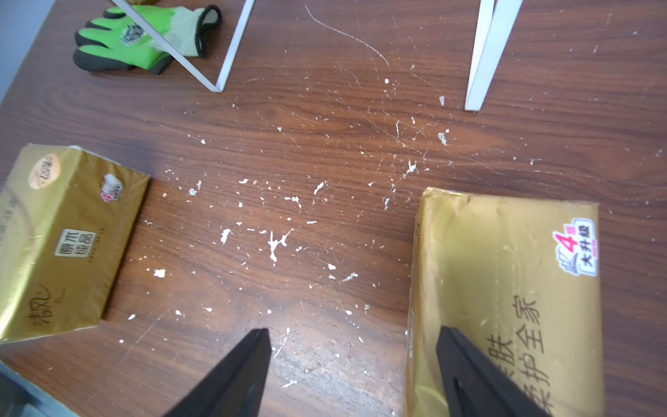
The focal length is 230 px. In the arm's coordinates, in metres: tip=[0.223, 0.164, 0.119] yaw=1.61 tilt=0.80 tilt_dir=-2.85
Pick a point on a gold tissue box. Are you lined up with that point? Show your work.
Gold tissue box: pixel (70, 196)
Spot straight below the gripper: (381, 316)
Offset right in the image ≈ -0.277 m
Offset up in the image ≈ 0.093 m
Image right, in the arm's axes = (cos(yaw), sin(yaw)) = (cos(1.61), sin(1.61)) = (-0.039, 0.999)
Image up, in the arm's axes = (-sin(yaw), cos(yaw)) = (-0.999, -0.039)
Move = offset right × image right + offset up × image up = -0.277 × (-0.039, 0.999) + 0.093 × (-0.999, -0.039) = (-0.082, -0.280) m
Goal = tip + move = (0.223, 0.164) + (-0.082, -0.280) = (0.141, -0.116) m
Length of the move = √((-0.082)² + (-0.280)²) = 0.292 m
Lined up (within 0.02 m)? 0.292 ≥ 0.02, so no
